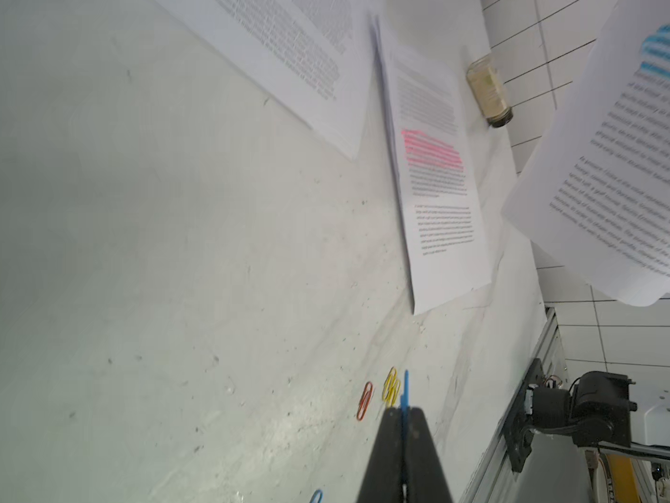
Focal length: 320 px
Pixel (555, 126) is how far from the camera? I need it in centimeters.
22.0cm
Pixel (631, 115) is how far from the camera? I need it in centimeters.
17.5cm
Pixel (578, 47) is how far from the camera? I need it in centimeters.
53.4cm
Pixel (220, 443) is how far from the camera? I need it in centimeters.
19.6cm
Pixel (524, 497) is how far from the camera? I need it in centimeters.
45.4cm
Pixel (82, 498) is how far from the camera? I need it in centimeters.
16.0cm
